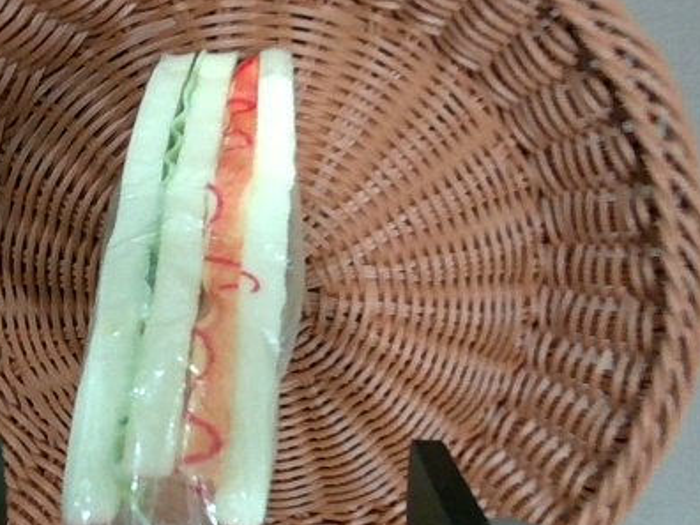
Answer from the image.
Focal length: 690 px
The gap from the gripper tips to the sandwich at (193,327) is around 30mm.
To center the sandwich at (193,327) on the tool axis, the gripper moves 5mm left and 25mm up.
